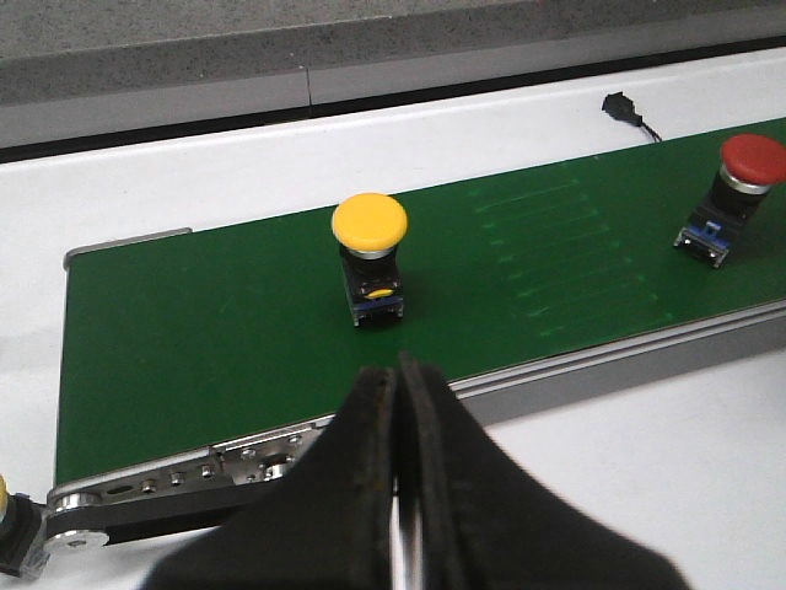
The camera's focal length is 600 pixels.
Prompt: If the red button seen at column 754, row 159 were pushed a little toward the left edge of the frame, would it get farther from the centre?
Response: no

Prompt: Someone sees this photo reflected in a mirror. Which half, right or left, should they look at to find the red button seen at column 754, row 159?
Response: left

